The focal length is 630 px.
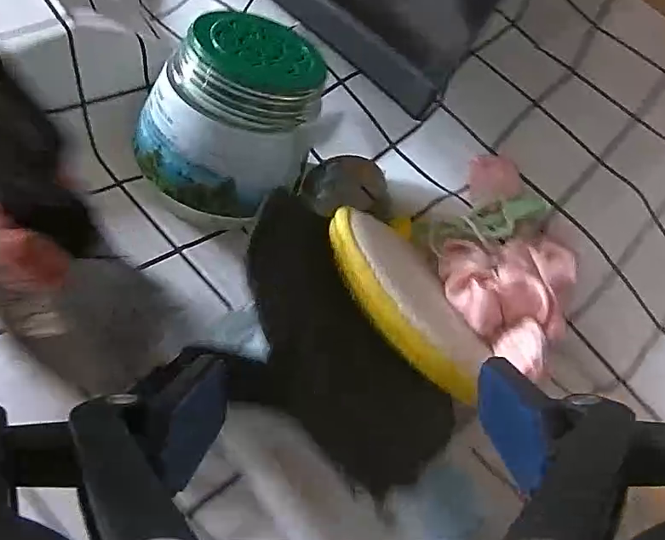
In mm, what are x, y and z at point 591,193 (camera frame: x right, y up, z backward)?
(124, 36, -287)

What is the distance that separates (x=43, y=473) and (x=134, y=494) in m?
0.022

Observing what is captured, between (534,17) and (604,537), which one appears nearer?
(604,537)

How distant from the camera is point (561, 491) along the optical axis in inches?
2.73

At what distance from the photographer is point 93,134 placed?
28.0 cm

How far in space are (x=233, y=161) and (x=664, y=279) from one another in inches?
8.40

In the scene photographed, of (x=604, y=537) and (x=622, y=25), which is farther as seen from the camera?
(x=622, y=25)

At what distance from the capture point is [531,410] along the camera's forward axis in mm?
99

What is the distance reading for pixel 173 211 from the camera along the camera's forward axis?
273mm

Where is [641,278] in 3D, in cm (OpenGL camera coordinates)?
(15.3, -0.6, -28.9)

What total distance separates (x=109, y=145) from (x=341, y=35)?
11.9 cm

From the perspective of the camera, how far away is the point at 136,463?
0.253 feet

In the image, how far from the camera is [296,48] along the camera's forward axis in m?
0.271

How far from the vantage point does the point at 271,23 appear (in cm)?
27.6

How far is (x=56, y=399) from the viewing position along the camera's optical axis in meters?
0.206

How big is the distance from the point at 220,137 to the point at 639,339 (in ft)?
0.735

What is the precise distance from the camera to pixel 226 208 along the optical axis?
0.271m

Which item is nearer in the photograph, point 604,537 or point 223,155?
point 604,537

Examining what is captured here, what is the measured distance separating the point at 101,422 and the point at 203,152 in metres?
0.184

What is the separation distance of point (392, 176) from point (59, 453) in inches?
10.57

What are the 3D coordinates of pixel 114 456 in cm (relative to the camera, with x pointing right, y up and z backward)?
(-2.9, -2.5, -7.8)
